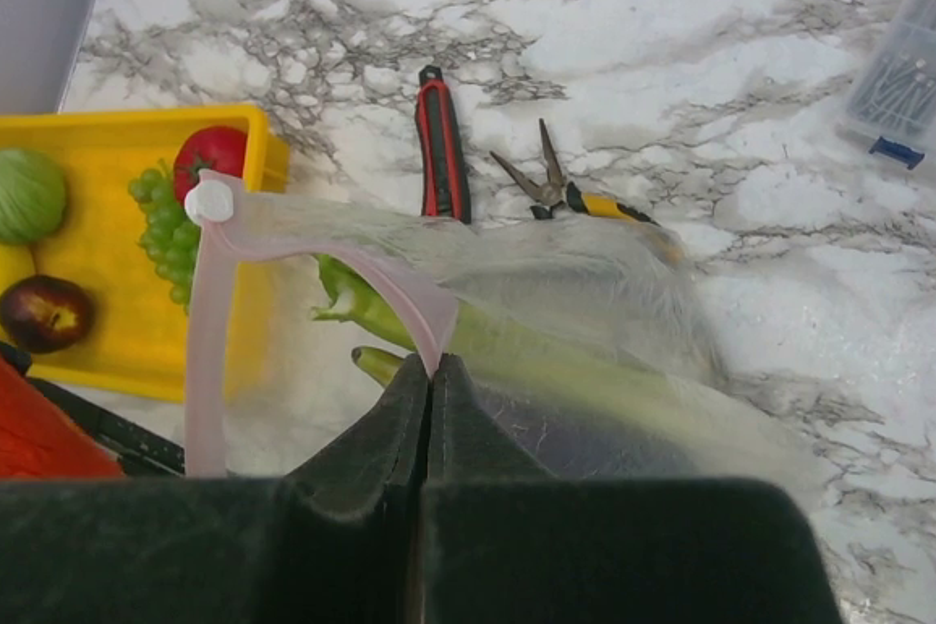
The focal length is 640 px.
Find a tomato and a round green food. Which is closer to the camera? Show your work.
Tomato: at (219, 146), depth ≈ 52.3 cm
Round green food: at (7, 195), depth ≈ 59.1 cm
Depths: 52.3 < 59.1
Answer: tomato
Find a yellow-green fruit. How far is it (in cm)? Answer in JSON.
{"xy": [2, 264], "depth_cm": 62.8}
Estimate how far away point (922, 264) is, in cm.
39.6
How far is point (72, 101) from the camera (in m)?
0.68
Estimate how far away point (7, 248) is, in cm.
63.3
